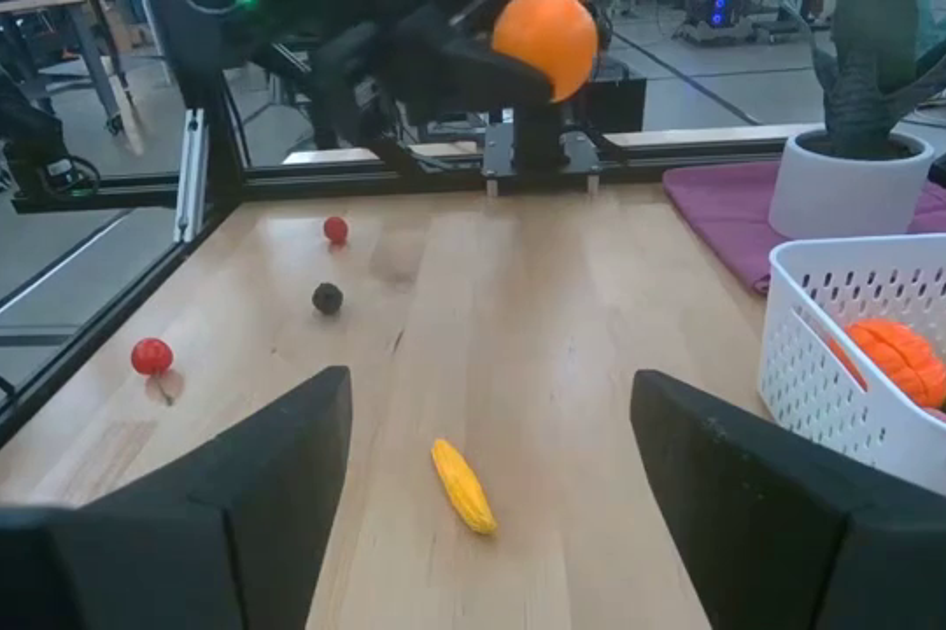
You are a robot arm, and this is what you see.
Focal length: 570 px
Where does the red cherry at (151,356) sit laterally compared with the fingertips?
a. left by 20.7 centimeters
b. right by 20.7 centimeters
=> a.
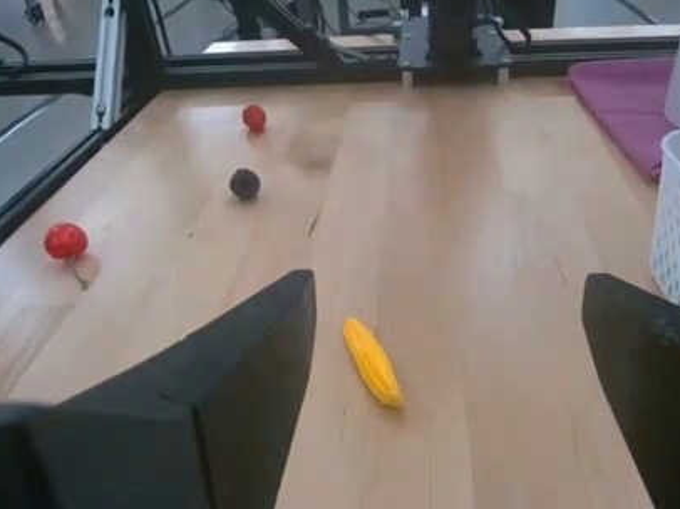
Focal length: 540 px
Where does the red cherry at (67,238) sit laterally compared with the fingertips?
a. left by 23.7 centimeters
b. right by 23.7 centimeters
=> a.
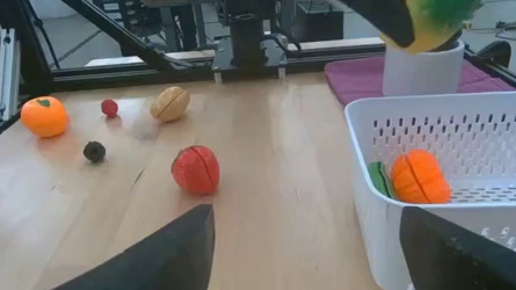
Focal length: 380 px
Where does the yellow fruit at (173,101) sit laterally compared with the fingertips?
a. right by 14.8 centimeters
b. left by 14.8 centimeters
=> b.
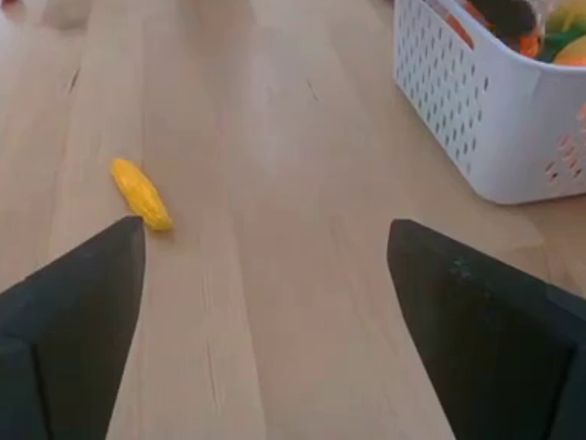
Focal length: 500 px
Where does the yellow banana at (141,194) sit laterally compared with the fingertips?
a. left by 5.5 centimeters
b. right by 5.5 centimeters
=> a.
